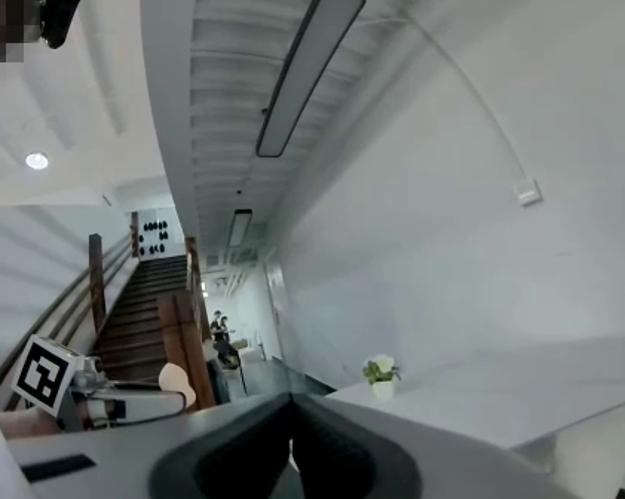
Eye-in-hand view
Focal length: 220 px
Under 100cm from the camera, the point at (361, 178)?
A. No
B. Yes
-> A. No
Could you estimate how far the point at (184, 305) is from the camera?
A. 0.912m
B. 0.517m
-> A. 0.912m
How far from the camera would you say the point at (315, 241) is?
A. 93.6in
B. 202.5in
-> A. 93.6in
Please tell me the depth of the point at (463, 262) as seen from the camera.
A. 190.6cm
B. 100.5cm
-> B. 100.5cm
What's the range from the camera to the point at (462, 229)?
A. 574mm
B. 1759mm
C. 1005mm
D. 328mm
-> C. 1005mm
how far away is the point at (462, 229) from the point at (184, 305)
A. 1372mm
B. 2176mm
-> A. 1372mm
